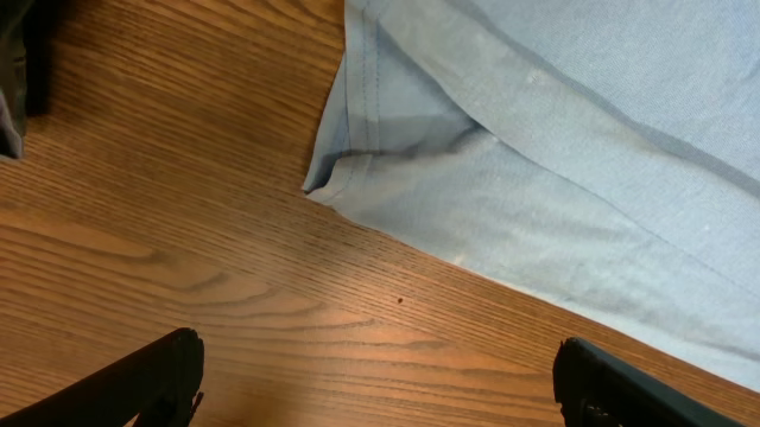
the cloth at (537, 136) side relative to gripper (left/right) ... Right.
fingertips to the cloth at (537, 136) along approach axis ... 12 cm.
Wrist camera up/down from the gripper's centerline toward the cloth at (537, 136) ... Up.
